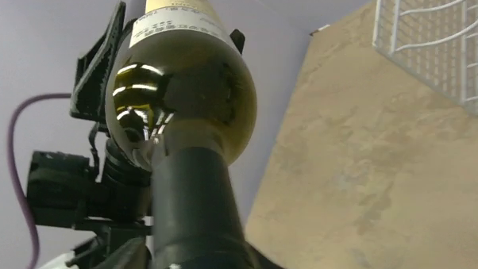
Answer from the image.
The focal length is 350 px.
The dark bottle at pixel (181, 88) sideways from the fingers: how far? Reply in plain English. 0.2 centimeters to the left, roughly.
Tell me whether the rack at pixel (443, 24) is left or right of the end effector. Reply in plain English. right
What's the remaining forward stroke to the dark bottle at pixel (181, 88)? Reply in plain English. 2.9 centimeters ahead.
